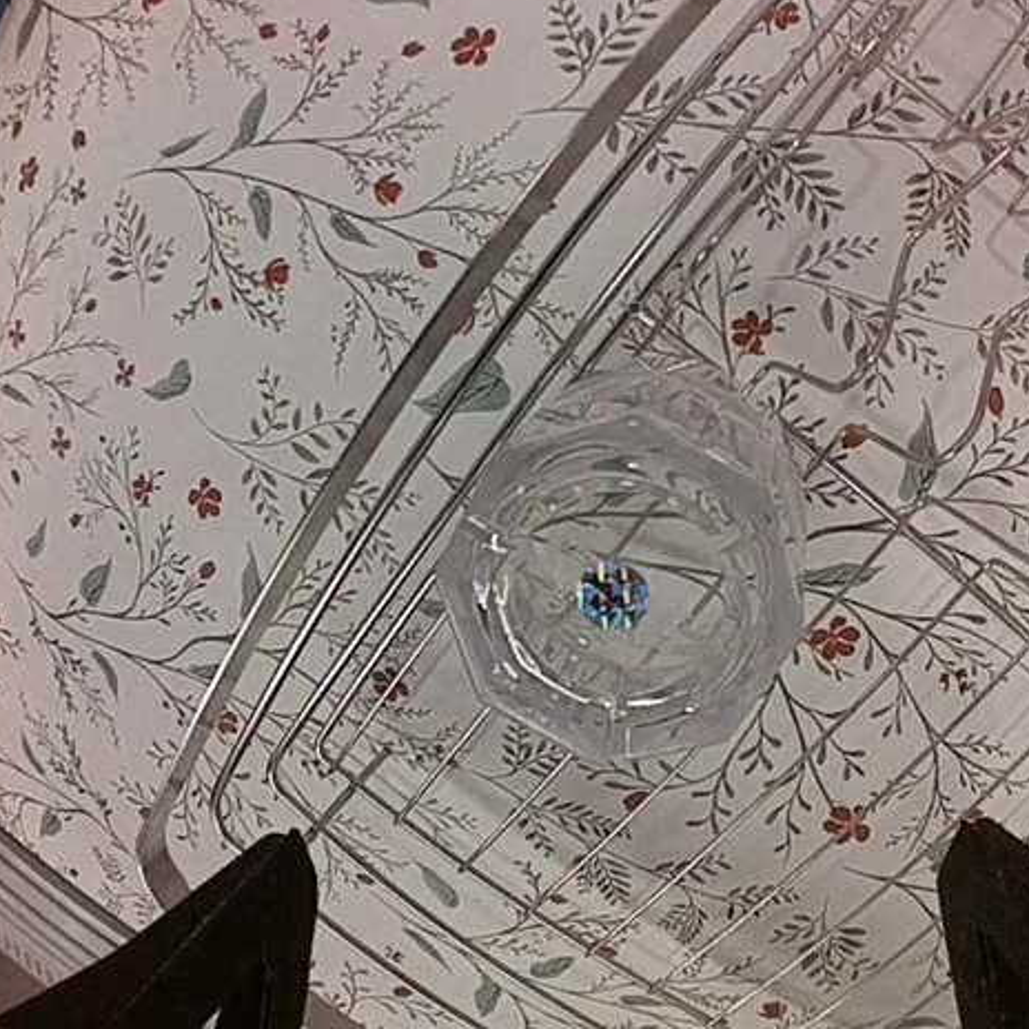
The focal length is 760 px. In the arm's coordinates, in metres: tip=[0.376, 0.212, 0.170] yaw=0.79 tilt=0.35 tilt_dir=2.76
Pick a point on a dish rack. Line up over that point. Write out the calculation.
Dish rack: at (739, 883)
Where the gripper would land: (657, 745)
Gap right in the picture ≈ 0.020 m
Gap up in the picture ≈ -0.120 m
Picture right, in the arm's axes = (cos(yaw), sin(yaw)) = (cos(0.79), sin(0.79)) = (0.704, 0.710)
Picture up, in the arm's axes = (-sin(yaw), cos(yaw)) = (-0.710, 0.704)
Move = gap right × picture right + gap up × picture up = 0.020 × (0.704, 0.710) + (-0.120) × (-0.710, 0.704) = (0.099, -0.070) m
New position = tip + move = (0.376, 0.212) + (0.099, -0.070) = (0.475, 0.142) m
Length of the move = √(0.099² + (-0.070)²) = 0.121 m
Lined up before moving (within 0.02 m)? 0.121 ≥ 0.02, so no
